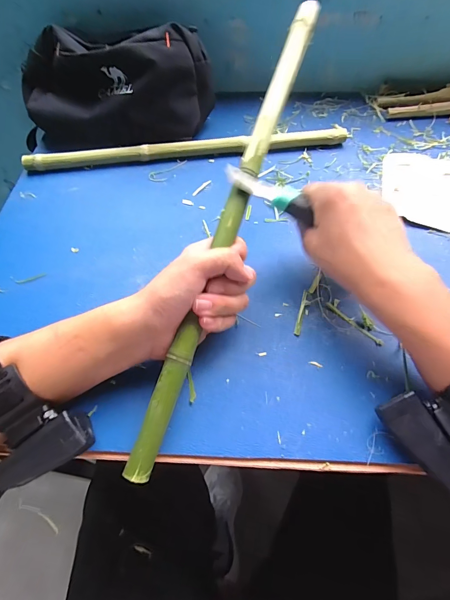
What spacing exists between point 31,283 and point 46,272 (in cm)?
2.0

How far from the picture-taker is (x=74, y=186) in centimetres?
45.7

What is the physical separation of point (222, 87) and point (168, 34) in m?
0.175

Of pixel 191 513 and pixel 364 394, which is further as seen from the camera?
pixel 191 513

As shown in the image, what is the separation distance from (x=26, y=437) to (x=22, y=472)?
2.5cm

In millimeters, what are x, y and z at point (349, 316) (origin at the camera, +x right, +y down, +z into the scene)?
(127, 17, 341)

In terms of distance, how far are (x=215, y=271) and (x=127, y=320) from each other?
0.082m

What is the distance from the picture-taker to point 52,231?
40.5 centimetres

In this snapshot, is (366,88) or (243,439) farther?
(366,88)

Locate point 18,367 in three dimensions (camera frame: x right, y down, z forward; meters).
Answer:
(-0.153, 0.050, 0.245)

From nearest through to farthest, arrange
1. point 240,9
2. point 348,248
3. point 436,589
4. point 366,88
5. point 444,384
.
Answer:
point 444,384, point 348,248, point 240,9, point 366,88, point 436,589

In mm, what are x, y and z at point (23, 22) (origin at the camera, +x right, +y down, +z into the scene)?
(-333, -459, 525)

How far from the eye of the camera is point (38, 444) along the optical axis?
251 millimetres

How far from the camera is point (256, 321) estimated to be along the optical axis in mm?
342

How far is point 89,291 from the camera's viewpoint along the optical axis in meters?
0.363

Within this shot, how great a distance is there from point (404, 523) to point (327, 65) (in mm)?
1150

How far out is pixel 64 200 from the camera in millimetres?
438

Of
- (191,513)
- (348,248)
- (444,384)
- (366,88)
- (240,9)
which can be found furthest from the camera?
(191,513)

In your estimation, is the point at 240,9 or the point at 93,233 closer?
the point at 93,233

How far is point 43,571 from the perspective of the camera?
0.901 meters

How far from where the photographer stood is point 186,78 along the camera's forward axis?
1.451ft

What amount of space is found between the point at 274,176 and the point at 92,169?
26.5cm

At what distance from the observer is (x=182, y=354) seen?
0.276 meters
